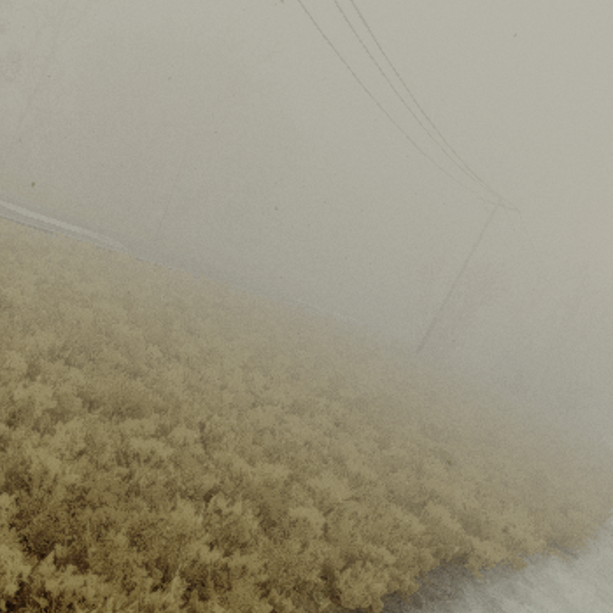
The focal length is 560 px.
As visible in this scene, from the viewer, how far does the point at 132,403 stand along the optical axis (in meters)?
8.46

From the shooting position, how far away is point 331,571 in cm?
726

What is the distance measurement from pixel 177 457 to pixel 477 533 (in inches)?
259

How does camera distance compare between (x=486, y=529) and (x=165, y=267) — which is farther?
(x=165, y=267)

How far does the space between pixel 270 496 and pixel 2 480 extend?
3470 millimetres

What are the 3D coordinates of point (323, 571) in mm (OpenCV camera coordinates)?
(180, 3526, 7289)

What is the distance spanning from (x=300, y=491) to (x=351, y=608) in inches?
88.3

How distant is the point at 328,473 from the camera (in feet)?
33.7

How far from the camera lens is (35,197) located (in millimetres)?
30944

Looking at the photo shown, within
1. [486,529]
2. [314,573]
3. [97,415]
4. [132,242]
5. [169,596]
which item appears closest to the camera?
[169,596]

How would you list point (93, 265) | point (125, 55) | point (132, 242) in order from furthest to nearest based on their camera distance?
point (125, 55) > point (132, 242) > point (93, 265)

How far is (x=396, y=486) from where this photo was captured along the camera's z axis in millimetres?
11357

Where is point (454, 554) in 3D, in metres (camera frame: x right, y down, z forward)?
(2.52, 4.40, 10.09)

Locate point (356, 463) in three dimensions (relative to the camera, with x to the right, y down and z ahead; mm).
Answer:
(861, 2978, 10603)

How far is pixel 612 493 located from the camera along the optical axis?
22779 mm

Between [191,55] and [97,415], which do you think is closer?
[97,415]

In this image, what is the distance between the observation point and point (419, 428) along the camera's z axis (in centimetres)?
1846

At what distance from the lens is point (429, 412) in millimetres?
21106

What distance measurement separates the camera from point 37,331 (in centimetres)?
948

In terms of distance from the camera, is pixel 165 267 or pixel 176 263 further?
pixel 176 263
